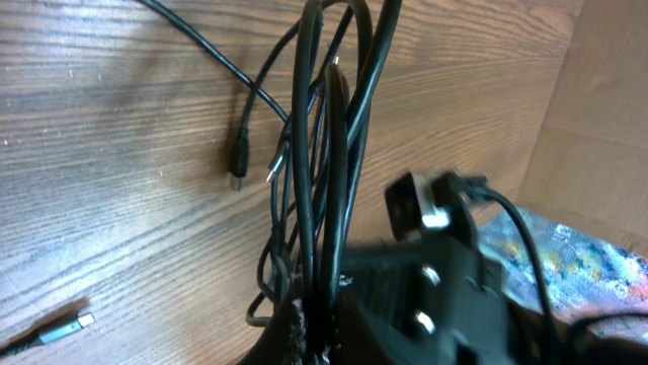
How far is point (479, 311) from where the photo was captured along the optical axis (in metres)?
0.158

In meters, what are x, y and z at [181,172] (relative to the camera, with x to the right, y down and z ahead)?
(-0.103, -0.007, 0.236)

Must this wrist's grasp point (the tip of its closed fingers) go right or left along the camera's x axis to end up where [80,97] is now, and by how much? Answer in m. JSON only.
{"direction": "left", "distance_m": 0.136}

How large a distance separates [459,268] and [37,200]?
0.765 feet

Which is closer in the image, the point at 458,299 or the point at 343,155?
the point at 343,155

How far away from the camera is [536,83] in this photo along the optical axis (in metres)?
0.631

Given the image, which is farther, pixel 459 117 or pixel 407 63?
pixel 459 117

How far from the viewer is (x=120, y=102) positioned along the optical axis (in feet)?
0.642

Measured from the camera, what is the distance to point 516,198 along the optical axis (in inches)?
32.74

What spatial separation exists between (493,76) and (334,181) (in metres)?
0.510

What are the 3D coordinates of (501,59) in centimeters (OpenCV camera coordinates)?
(26.9, -18.8, 49.7)

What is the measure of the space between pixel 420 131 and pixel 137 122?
32.5 centimetres

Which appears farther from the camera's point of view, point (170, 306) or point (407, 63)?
point (407, 63)

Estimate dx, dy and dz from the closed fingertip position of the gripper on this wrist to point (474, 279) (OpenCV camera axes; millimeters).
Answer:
(75, 14, 68)

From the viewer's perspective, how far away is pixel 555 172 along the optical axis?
764mm

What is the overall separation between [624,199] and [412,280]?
791 millimetres

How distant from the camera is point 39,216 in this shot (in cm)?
19.0

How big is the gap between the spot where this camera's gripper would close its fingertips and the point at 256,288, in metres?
0.255

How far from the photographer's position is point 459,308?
15.2 cm

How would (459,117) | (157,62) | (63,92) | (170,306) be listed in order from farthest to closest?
1. (459,117)
2. (170,306)
3. (157,62)
4. (63,92)

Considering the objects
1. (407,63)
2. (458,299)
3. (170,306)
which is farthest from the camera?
(407,63)

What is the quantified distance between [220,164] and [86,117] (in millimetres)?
91

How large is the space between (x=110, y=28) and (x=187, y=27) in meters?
0.042

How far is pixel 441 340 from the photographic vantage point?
0.146 meters

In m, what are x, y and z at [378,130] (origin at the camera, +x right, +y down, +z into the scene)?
(0.059, -0.059, 0.366)

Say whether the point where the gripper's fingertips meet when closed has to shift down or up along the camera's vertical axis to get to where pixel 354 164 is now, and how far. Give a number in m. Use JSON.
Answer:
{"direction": "up", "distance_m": 0.039}

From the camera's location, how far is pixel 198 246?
0.269 m
